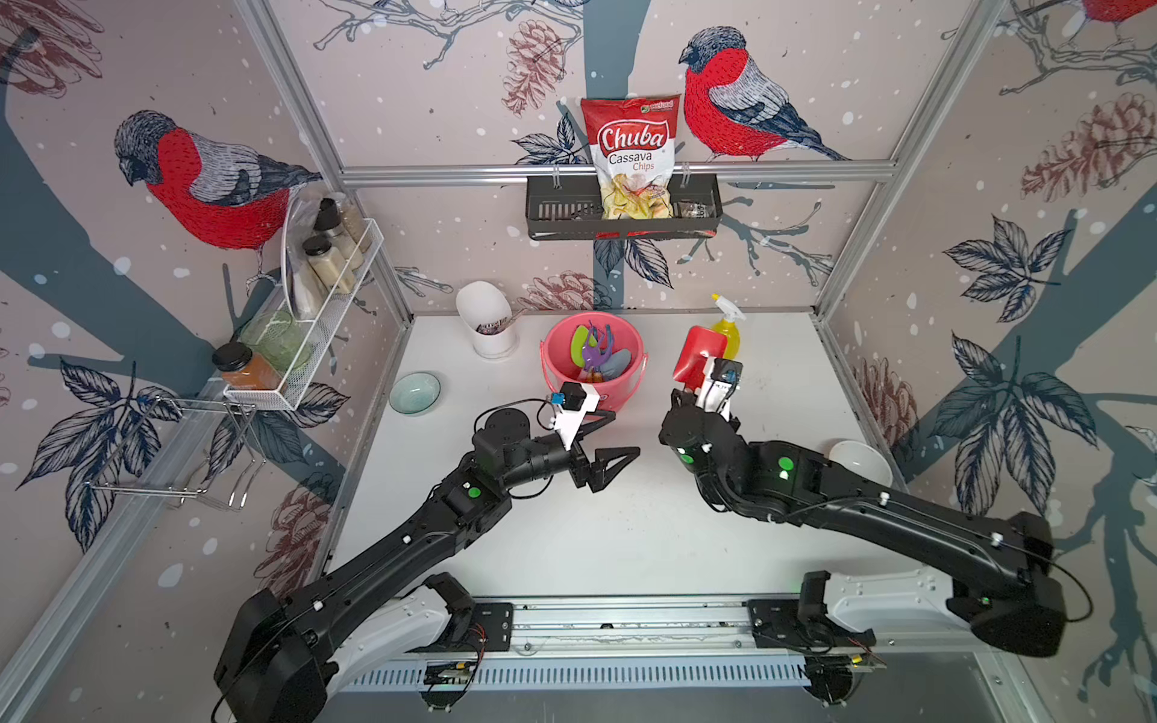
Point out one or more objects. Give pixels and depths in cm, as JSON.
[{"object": "green toy shovel yellow handle", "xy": [576, 344], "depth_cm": 99.8}, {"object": "purple toy rake pink handle", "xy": [598, 347], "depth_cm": 98.3}]
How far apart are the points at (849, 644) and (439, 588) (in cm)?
66.1
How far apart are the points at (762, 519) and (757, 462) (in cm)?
6.2
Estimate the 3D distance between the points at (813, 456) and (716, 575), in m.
0.432
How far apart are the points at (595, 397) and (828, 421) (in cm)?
69.5
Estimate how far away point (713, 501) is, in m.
0.529
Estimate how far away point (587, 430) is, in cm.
71.0
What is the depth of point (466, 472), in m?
0.602
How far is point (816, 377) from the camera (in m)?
1.097
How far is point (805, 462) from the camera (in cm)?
48.5
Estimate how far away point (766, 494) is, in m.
0.462
